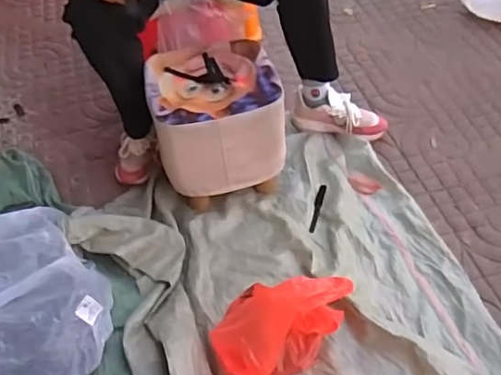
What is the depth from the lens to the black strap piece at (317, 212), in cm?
117.2
